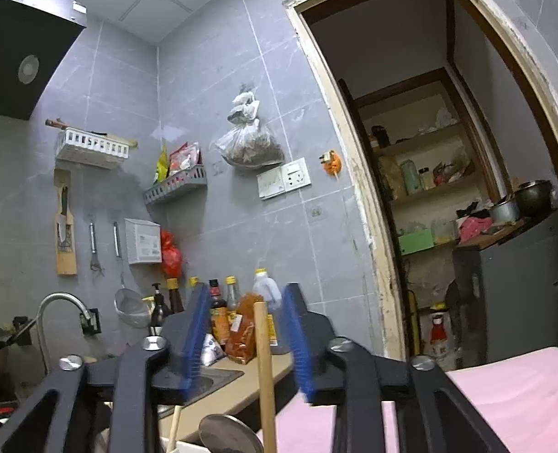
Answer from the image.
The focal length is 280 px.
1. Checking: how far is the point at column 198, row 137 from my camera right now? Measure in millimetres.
Around 1038 millimetres.
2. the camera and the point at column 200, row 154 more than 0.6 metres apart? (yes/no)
Yes
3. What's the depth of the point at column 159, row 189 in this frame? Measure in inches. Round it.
It's about 38 inches away.
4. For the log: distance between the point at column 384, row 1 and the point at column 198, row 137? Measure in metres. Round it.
About 1.31 metres, straight-line.
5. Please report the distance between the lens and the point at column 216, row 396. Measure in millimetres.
The camera is 488 millimetres from the point at column 216, row 396.
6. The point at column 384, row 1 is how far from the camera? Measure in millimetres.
Somewhere near 1121 millimetres.
